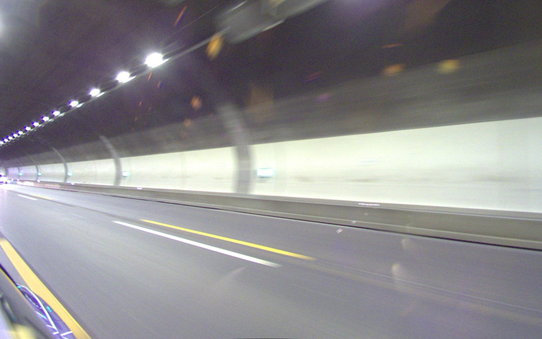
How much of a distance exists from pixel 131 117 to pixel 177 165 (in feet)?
19.8

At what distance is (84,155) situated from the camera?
3803cm

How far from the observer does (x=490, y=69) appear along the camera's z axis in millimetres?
9108

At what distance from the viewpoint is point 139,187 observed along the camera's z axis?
15775 mm

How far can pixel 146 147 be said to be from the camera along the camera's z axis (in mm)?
26265

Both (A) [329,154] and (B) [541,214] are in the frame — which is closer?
(B) [541,214]

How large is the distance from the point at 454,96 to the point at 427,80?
1.04 meters

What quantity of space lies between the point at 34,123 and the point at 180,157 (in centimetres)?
2736

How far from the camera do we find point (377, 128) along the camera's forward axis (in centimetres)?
1217

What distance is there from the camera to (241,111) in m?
16.6

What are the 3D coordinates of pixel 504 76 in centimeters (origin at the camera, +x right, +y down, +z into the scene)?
(761, -285, 903)

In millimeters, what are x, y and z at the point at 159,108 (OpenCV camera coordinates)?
(-8018, -4358, 21060)

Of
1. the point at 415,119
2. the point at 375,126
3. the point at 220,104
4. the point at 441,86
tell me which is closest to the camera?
the point at 441,86

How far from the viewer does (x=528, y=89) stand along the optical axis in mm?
8787

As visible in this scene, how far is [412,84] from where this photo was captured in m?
10.6

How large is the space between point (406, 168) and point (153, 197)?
10.6 meters

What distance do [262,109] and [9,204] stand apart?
38.9ft

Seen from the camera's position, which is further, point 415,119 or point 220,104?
point 220,104

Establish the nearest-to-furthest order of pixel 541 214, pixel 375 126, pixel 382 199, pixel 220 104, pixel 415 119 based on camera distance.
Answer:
pixel 541 214
pixel 382 199
pixel 415 119
pixel 375 126
pixel 220 104

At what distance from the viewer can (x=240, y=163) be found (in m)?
18.1

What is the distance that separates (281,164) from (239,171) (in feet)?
11.2

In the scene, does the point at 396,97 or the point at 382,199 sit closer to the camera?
the point at 382,199

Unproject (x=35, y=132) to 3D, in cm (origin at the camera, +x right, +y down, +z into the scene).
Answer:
(-3417, -523, 4155)
